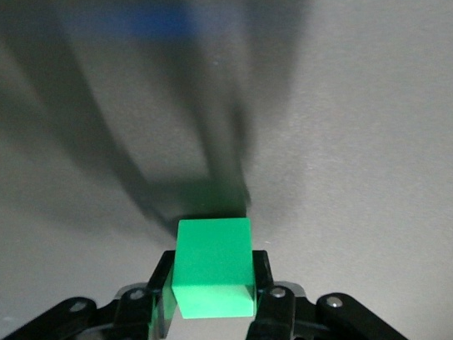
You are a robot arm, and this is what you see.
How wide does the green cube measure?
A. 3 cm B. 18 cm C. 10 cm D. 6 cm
A
